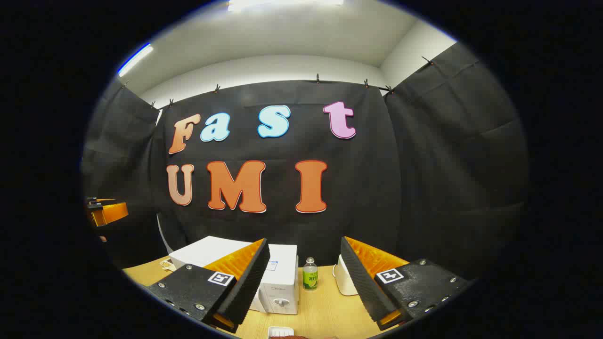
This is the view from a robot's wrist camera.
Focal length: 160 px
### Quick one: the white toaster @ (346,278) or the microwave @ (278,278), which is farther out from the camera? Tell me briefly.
The white toaster is farther.

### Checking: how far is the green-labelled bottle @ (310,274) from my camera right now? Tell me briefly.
Roughly 44.3 centimeters from the viewpoint.

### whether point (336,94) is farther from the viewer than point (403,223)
Yes.

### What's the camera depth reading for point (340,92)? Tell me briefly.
85.2 centimeters or so.

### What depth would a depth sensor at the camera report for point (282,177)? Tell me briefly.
75.4 centimeters or so.

